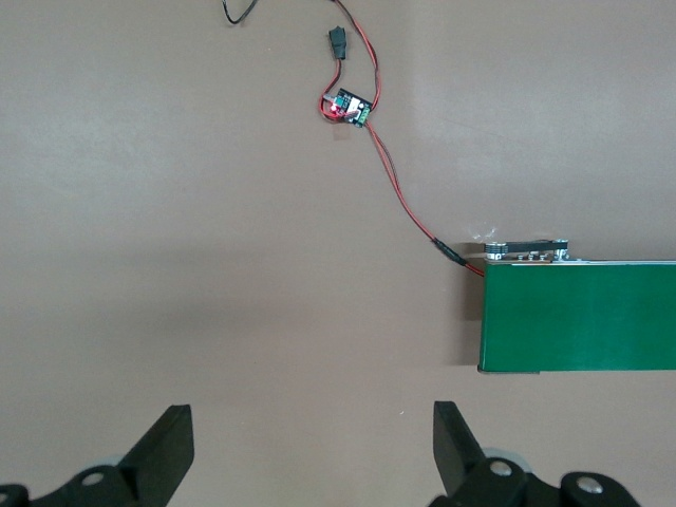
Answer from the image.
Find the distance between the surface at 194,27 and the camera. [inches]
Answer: Around 21.3 in.
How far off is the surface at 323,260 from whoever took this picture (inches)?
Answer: About 23.5 in from the camera.
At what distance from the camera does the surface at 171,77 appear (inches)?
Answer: About 21.7 in from the camera.
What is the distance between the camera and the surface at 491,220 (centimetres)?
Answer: 58.7 cm or so.
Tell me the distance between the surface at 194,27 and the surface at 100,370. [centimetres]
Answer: 51.9 cm
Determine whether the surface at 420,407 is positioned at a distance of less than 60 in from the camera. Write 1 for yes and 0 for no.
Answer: 1
